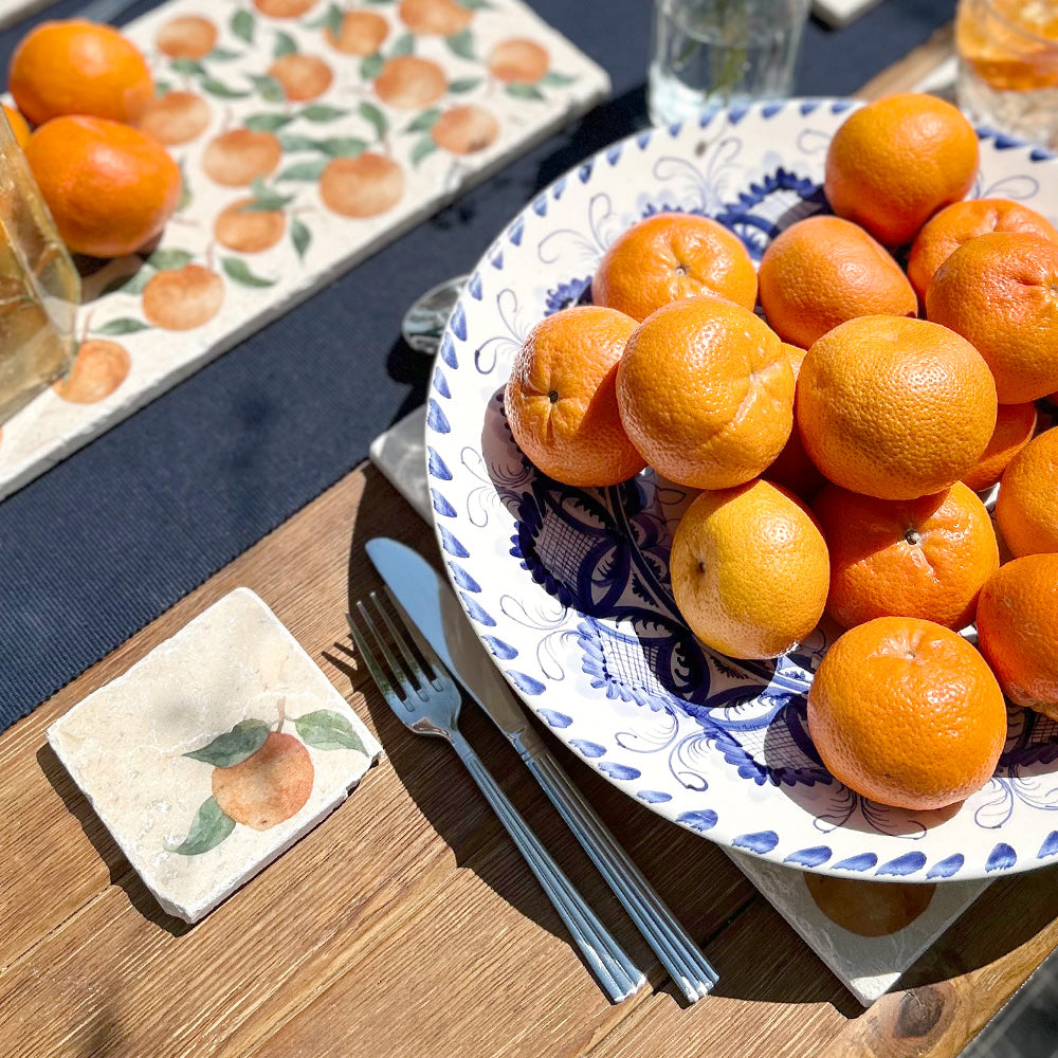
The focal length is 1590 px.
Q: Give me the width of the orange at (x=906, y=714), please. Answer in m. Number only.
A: 0.070
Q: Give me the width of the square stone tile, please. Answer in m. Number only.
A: 0.104
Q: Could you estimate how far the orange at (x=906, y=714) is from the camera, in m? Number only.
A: 0.538
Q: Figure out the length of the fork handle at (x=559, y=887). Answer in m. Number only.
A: 0.118
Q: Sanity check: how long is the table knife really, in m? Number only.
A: 0.217
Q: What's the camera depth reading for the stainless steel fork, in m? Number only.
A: 0.623
